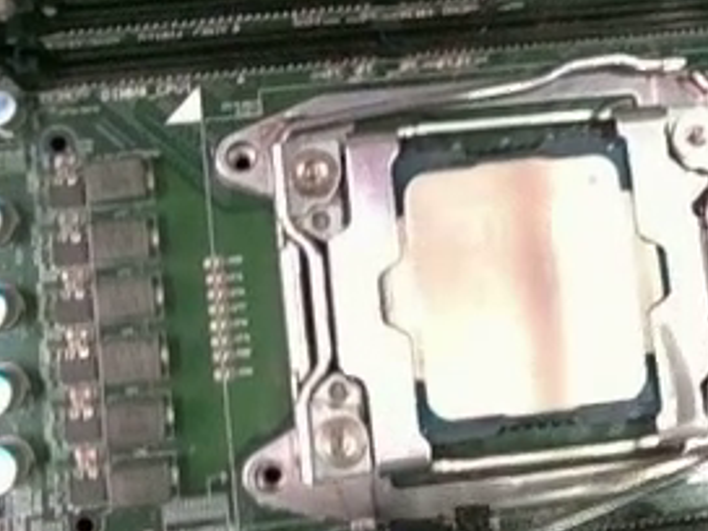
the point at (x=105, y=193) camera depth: 178 mm
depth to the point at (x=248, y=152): 187 mm
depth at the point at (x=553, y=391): 179 mm
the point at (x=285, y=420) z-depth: 184 mm
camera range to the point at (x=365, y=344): 180 mm
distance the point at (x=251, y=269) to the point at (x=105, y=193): 28 mm
